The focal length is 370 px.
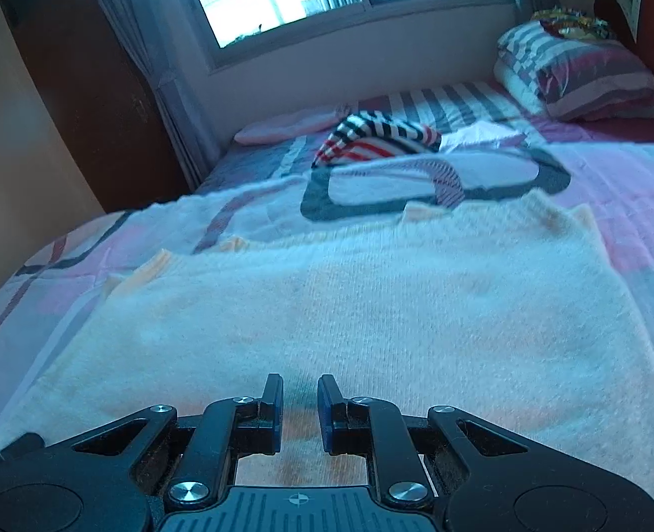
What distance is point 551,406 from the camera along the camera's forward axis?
13.9 centimetres

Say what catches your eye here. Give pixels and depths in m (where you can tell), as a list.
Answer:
- dark wardrobe (84,88): 1.780 m
- patterned bedsheet (638,179)
- cream knitted garment (374,308): 0.221 m

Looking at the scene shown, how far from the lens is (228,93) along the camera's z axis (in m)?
1.796

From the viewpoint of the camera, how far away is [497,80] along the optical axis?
141.8 cm

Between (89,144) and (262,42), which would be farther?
(89,144)

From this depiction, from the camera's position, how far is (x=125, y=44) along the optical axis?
1500 millimetres

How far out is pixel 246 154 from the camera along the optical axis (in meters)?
1.557

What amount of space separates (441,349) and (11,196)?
2.563 metres

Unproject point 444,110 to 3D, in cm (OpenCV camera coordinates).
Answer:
(45.9, -60.6, 130.8)

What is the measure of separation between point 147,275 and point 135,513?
31.3 cm

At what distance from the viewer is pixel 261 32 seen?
5.367ft

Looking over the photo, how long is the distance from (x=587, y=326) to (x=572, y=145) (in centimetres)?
25.3

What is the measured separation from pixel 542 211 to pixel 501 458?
0.777 ft

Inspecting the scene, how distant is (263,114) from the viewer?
6.059 feet

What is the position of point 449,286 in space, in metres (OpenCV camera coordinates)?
(0.074, 0.012, 0.217)

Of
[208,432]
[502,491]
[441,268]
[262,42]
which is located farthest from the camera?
[262,42]

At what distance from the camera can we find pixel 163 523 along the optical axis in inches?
1.71
